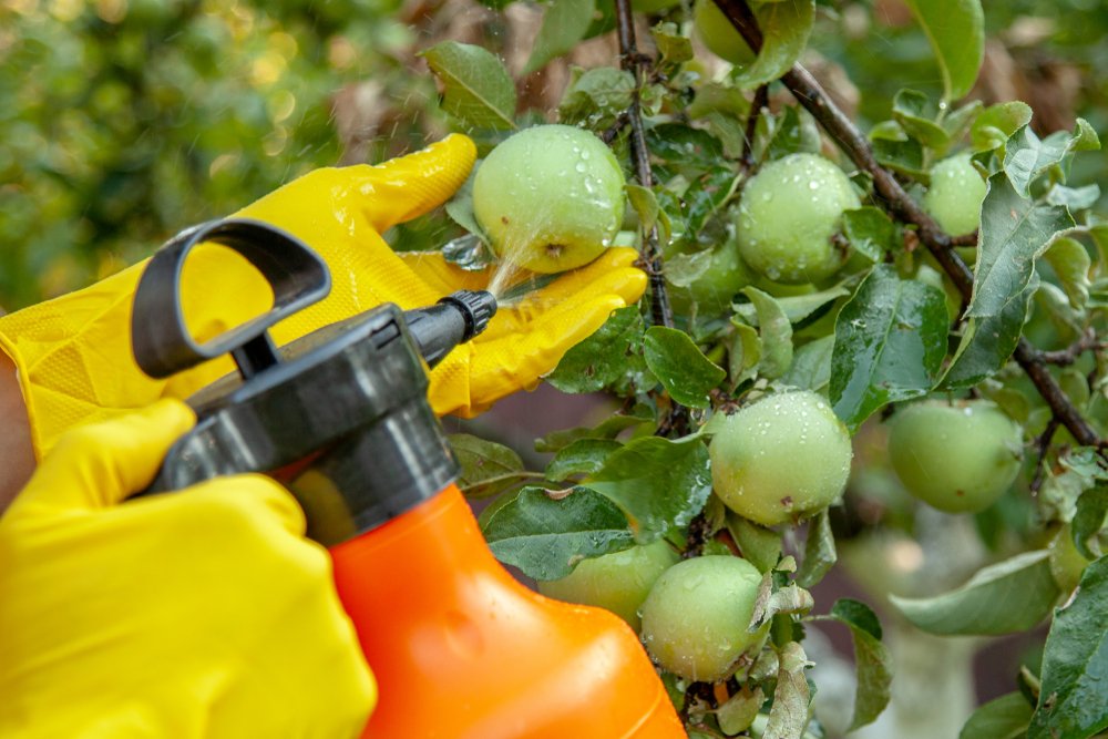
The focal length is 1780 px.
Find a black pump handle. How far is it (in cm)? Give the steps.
Pixel: (242, 340)
Endpoints: (131, 340), (313, 252)
Size in pixels = sqrt((313 - 131)^2 + (340 - 252)^2) = 202 px
Real size ≈ 6.3 cm
Depth = focal length * real size / size in pixels = 1780 * 6.3 / 202 = 55.5 cm
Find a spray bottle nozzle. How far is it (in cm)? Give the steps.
Pixel: (450, 322)
Endpoints: (416, 341), (495, 298)
Size in pixels = sqrt((495 - 416)^2 + (341 - 298)^2) = 90 px
Real size ≈ 3.3 cm
Depth = focal length * real size / size in pixels = 1780 * 3.3 / 90 = 65.3 cm
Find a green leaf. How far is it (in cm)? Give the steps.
Pixel: (989, 601)
Endpoints: (910, 621), (1054, 583)
Size in pixels = sqrt((1054 - 910)^2 + (621 - 583)^2) = 149 px
Real size ≈ 7.0 cm
Depth = focal length * real size / size in pixels = 1780 * 7.0 / 149 = 83.6 cm
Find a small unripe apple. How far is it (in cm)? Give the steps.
Pixel: (550, 197)
Endpoints: (479, 223), (622, 172)
Size in pixels = sqrt((622 - 479)^2 + (223 - 172)^2) = 152 px
Real size ≈ 6.1 cm
Depth = focal length * real size / size in pixels = 1780 * 6.1 / 152 = 71.4 cm
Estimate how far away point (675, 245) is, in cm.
75.4
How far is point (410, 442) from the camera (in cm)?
58.1
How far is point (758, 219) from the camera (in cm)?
74.5
